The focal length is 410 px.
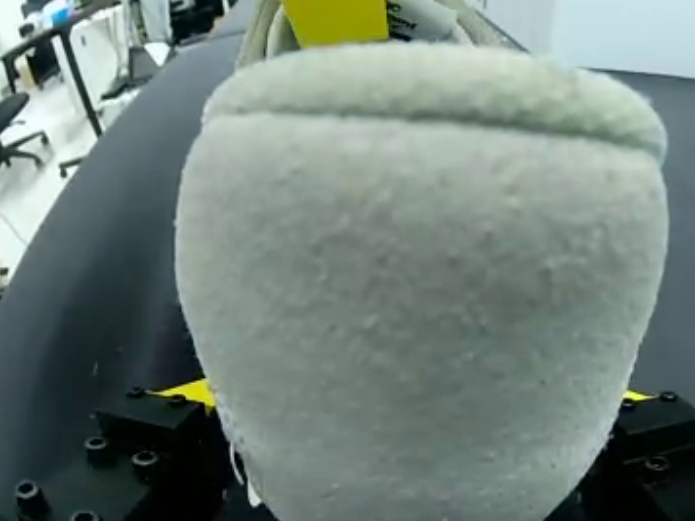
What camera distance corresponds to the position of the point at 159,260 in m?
0.187

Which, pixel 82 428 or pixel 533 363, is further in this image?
pixel 82 428

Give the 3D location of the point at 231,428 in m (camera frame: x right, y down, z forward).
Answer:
(-0.021, 0.029, 0.067)

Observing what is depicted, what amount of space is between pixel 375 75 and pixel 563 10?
0.332 m

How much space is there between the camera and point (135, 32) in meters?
1.628

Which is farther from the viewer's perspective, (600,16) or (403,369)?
(600,16)

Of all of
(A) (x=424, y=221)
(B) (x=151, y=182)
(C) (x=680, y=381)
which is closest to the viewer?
(A) (x=424, y=221)

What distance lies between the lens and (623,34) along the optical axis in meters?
0.269

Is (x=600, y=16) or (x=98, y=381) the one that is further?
(x=600, y=16)

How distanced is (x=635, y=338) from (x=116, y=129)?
0.371m

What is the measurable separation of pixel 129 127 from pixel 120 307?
200 mm

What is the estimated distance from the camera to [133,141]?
28.1 cm

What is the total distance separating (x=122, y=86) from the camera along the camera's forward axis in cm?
158.2

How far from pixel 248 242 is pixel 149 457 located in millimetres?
53

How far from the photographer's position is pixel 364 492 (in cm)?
5.9

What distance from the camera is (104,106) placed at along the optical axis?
5.137ft

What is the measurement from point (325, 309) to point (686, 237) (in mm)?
203

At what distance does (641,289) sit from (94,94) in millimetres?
2356

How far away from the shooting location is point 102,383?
0.143m

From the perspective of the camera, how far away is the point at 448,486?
5.6 cm

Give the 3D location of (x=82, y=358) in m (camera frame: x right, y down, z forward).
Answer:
(-0.117, 0.044, 0.152)

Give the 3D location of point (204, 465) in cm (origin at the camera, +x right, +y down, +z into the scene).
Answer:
(-3.3, 4.5, 8.0)

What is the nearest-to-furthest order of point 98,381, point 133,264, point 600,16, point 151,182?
1. point 98,381
2. point 133,264
3. point 151,182
4. point 600,16
